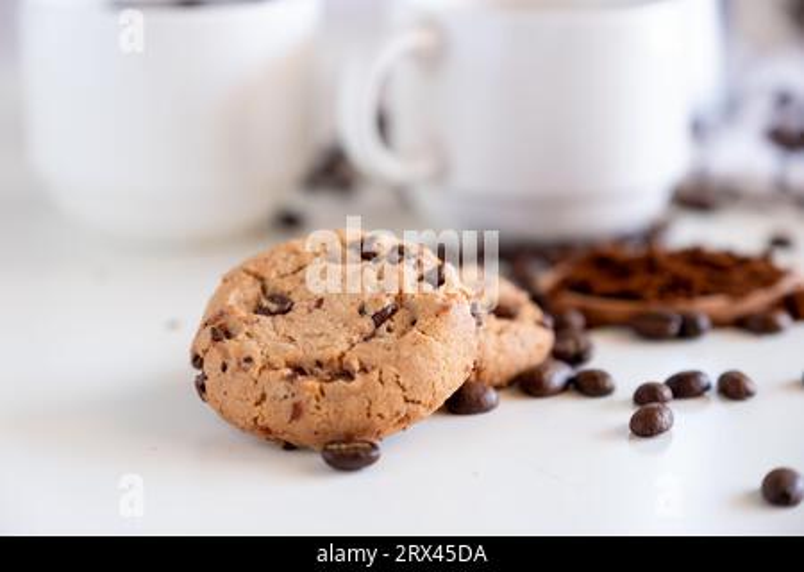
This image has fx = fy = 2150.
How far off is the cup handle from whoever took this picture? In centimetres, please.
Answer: 54 centimetres.
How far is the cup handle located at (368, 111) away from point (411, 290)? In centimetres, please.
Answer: 12 centimetres.
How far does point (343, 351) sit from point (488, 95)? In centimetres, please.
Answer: 13 centimetres.
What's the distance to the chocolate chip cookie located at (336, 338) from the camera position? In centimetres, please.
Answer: 43 centimetres.
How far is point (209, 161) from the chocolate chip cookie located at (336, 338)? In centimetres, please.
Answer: 13 centimetres.
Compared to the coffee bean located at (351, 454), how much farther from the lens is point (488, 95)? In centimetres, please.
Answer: 11 centimetres.
